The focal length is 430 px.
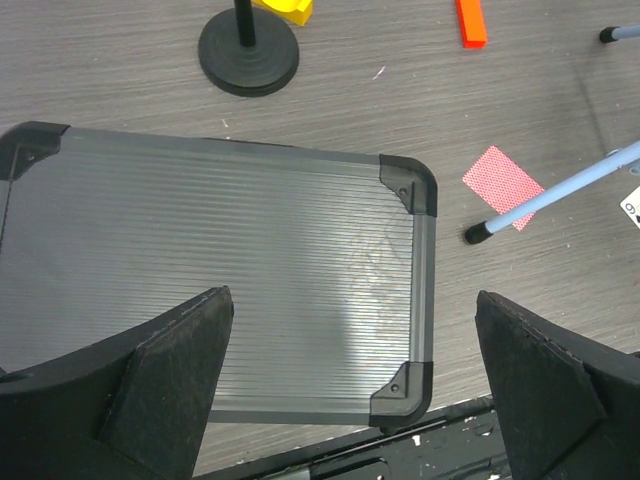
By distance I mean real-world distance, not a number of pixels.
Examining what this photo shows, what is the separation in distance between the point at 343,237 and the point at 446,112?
0.26m

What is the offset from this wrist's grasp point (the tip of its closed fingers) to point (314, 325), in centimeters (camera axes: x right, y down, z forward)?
(-1.4, 4.4, 16.9)

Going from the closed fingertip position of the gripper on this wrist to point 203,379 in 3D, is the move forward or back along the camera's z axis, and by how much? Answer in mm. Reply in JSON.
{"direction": "back", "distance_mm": 23}

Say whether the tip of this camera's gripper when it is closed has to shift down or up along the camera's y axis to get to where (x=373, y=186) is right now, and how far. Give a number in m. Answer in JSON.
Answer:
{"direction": "up", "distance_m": 0.060}

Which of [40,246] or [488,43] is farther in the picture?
[488,43]

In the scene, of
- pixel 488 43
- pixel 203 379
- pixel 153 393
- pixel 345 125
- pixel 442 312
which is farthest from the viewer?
pixel 488 43

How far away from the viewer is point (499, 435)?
1.325ft

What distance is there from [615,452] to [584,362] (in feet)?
0.05

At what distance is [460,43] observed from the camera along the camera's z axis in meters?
0.52

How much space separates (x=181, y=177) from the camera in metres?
0.33

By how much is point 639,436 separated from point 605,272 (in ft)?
1.58

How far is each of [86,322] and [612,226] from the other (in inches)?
20.87

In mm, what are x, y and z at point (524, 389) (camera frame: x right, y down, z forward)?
(50, 36, 100)

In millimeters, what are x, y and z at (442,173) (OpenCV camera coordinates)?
(138, -75, 474)

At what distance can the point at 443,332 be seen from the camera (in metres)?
0.43

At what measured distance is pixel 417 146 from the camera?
481mm

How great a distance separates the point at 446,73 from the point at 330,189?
0.917ft

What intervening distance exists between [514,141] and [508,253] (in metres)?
0.14

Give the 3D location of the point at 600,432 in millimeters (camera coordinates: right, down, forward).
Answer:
(47, 32, 68)

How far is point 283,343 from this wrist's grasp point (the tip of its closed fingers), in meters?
0.18

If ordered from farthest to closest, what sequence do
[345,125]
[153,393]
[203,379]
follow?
[345,125], [203,379], [153,393]

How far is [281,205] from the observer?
0.33m

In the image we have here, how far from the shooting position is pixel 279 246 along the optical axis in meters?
0.33

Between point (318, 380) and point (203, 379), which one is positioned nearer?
point (203, 379)

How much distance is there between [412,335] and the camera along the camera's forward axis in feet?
1.05

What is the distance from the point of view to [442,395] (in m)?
0.41

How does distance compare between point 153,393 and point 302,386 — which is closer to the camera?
point 153,393
